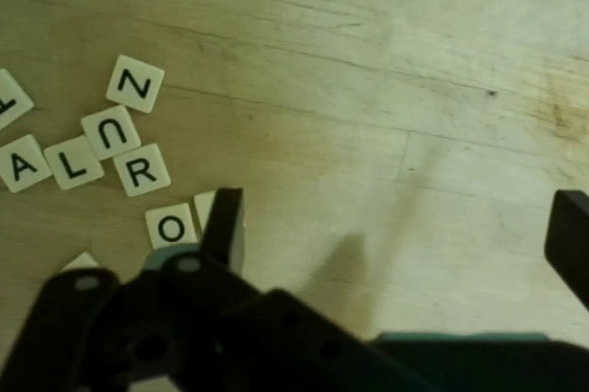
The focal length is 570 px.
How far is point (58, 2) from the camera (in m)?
0.221
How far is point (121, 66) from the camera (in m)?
0.224
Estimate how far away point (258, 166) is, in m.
0.241
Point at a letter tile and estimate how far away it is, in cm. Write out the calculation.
Position in the image: (73, 163)
Edge pixels: (66, 140), (81, 184)
Size in the image = sqrt((81 - 66)^2 + (184 - 140)^2) = 46 px
Actual size: about 1.9 cm
Distance = focal length * actual size / size in the image = 570 * 1.9 / 46 = 23.5 cm
